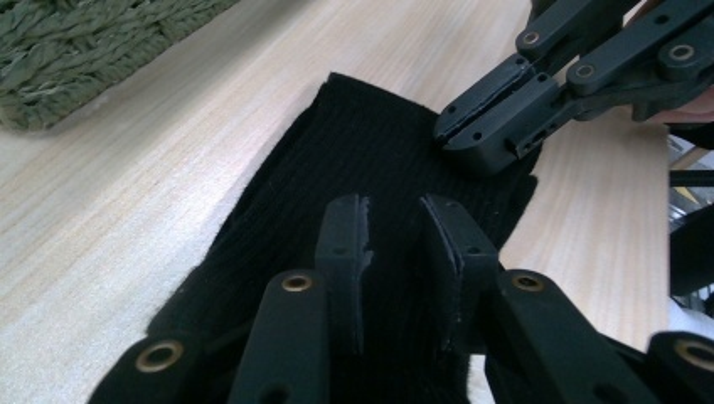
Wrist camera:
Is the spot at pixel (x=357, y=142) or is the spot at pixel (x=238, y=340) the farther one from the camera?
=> spot at pixel (x=357, y=142)
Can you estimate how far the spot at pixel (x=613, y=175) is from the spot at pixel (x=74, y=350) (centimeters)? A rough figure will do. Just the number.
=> 23
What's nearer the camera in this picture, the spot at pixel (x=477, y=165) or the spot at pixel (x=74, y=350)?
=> spot at pixel (x=74, y=350)
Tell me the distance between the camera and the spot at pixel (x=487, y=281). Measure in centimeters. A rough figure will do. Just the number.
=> 7
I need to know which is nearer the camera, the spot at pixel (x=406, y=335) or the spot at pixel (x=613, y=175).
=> spot at pixel (x=406, y=335)
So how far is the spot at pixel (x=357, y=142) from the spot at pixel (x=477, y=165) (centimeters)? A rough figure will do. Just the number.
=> 4
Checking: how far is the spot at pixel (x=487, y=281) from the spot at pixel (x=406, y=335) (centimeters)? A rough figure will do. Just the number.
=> 3
